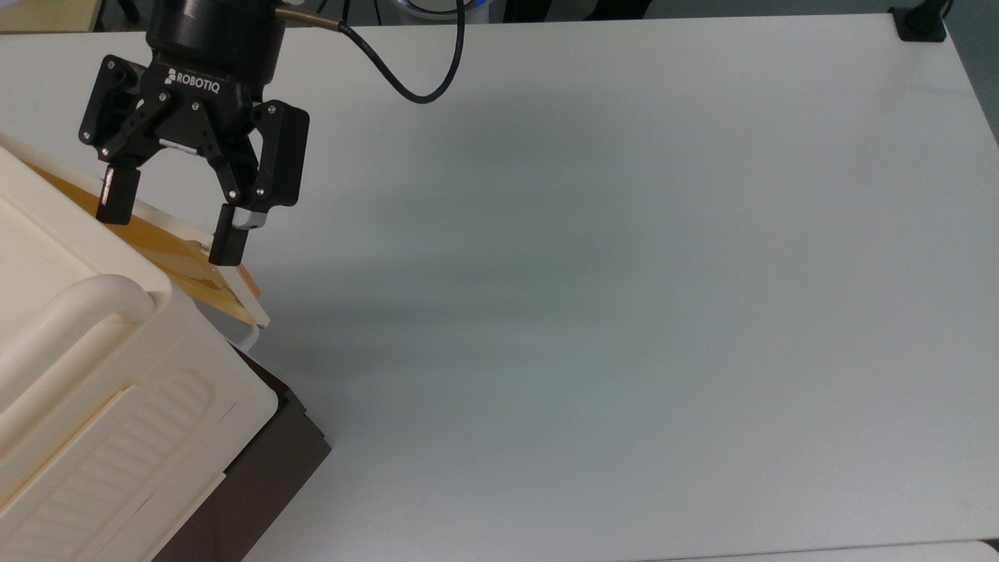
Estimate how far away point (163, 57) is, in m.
0.42
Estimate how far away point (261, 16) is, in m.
0.41
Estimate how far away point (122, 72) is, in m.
0.44
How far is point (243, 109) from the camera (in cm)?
41.0
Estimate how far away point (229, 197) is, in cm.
41.0
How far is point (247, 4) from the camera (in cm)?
39.7
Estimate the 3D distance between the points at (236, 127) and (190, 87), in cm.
3.9
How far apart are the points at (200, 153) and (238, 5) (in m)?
0.09
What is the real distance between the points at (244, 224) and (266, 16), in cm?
12.3
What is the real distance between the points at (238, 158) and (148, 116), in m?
0.06
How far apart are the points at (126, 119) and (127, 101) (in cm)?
3.1
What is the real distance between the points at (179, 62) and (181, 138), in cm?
4.6
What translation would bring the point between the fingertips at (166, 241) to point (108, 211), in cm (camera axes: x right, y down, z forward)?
-3.9, -1.9, 0.5
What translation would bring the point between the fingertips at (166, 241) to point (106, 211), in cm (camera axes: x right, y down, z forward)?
-3.9, -1.9, 0.3
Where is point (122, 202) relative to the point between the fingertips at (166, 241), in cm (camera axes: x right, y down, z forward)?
-3.5, -2.6, 1.2
